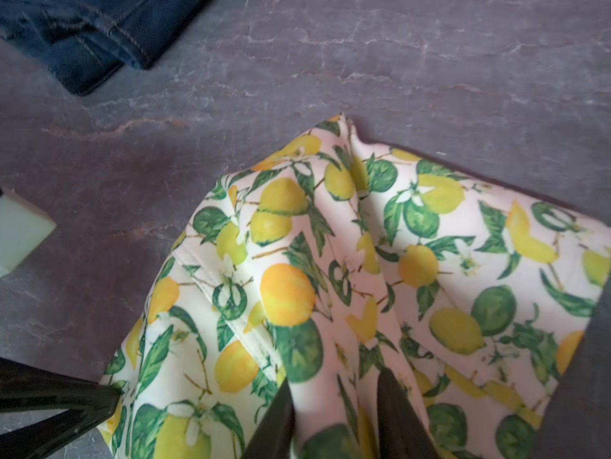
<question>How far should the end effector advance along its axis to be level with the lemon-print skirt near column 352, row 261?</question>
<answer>4.5 centimetres.</answer>
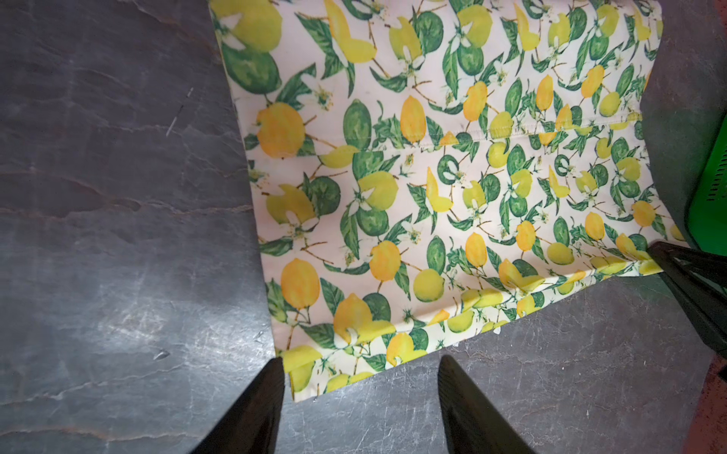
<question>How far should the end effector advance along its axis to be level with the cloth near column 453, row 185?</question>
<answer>10.6 centimetres.</answer>
